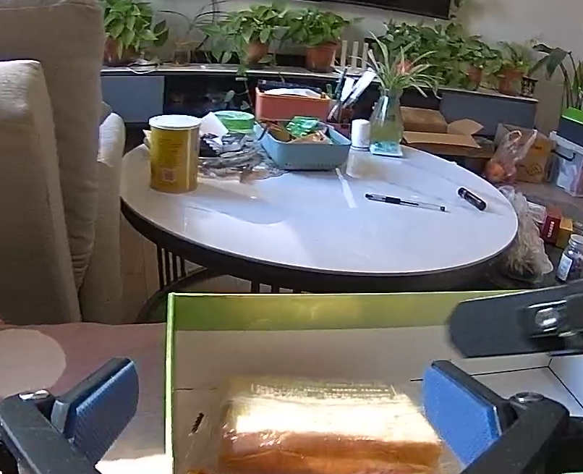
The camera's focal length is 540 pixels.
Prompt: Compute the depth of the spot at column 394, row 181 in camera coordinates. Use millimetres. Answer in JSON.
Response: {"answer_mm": 1049}

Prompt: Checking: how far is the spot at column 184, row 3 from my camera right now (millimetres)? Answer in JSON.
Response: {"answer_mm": 2270}

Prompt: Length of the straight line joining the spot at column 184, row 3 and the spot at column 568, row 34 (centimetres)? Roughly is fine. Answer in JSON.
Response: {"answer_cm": 230}

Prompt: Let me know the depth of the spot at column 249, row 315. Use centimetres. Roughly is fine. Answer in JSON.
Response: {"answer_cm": 30}

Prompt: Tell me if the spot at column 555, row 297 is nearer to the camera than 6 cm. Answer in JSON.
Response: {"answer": false}

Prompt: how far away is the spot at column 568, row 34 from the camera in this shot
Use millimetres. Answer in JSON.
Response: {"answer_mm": 2882}

